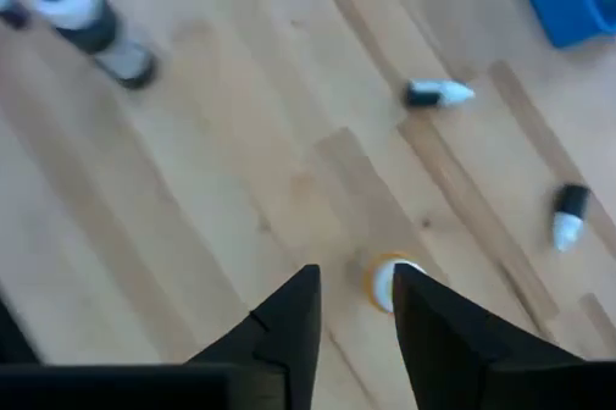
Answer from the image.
- Horizontally speaking, does the small white-tipped bottle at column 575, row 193 need to move left or right to be in the middle of the image?
1) right 2) left
- 2
- Quick check: is the hand left or right of the blue basket at column 575, row 18 in the frame?
1) right 2) left
- 2
- Should the gripper go up or down in the frame to approach the blue basket at column 575, row 18?
1) down 2) up
- 2
- In image coordinates, must the small white-tipped bottle move up or down to reach the blue basket at column 575, row 18?
1) up 2) down
- 1
